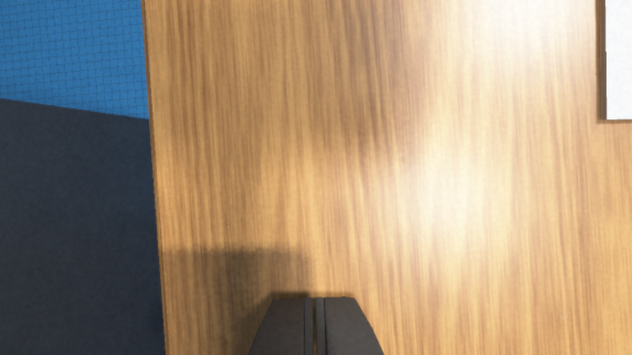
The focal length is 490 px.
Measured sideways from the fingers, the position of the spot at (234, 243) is 1.9cm to the left.
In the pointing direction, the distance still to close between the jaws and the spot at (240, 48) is 3.9cm.
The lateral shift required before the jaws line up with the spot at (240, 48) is 1.8cm to the left.
